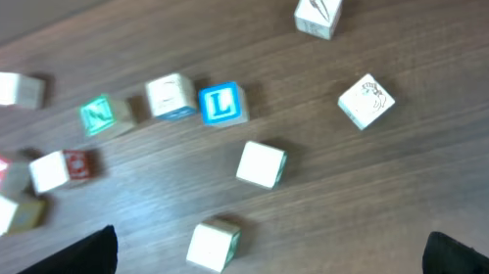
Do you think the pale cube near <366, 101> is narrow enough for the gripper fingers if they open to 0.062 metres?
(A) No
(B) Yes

(B) Yes

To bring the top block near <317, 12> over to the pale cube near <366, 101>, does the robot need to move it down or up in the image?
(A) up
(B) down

(B) down

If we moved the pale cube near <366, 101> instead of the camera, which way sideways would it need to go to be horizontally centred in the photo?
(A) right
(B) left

(B) left

